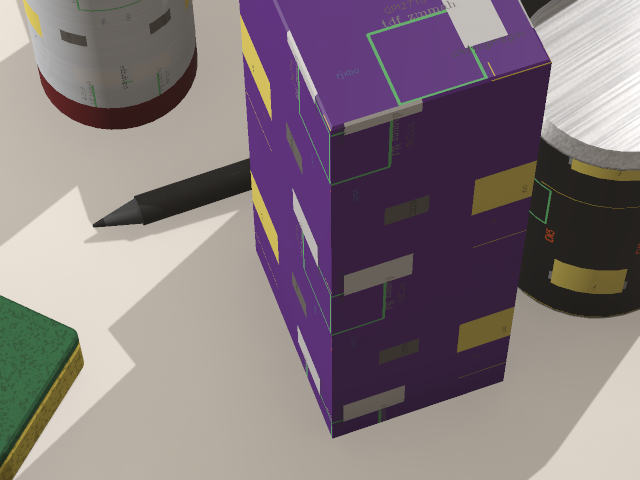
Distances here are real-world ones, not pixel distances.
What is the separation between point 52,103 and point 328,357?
0.608 feet

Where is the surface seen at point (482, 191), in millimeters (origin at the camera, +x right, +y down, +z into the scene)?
(49, -15, 631)

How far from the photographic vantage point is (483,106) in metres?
0.590

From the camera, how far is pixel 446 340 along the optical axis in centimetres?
70.9

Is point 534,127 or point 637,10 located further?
point 637,10

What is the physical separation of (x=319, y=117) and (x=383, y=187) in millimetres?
37

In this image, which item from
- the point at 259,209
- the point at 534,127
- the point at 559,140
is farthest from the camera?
the point at 259,209

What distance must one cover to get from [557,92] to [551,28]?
2.6 cm

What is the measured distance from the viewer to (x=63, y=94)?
80.0 cm

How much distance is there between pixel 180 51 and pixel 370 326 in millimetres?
164

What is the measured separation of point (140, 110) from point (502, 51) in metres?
0.249

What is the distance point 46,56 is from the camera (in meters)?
0.785

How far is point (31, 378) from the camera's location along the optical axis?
73.0cm

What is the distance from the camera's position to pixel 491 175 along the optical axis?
2.050ft

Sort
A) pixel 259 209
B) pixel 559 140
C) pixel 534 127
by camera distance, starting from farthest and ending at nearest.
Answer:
1. pixel 259 209
2. pixel 559 140
3. pixel 534 127

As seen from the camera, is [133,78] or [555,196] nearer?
[555,196]

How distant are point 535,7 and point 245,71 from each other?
0.111 m

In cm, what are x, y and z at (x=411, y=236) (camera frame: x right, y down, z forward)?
(2.8, -0.1, 63.9)

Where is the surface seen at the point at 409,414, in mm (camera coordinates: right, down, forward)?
(32, 62, 749)

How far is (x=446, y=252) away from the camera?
65.6 centimetres

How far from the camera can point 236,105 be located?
2.677 feet

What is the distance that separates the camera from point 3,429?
2.365ft
